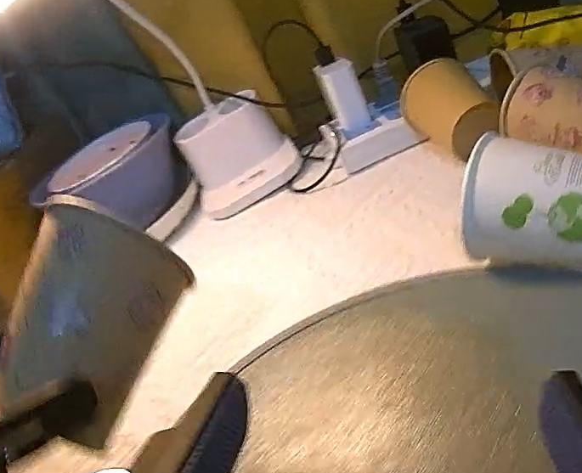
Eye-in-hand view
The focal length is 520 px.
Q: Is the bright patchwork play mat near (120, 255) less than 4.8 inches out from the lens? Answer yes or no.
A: I'd need a view that shows the bright patchwork play mat, and this one doesn't.
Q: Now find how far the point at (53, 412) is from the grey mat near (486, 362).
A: I'd say 7.3 inches.
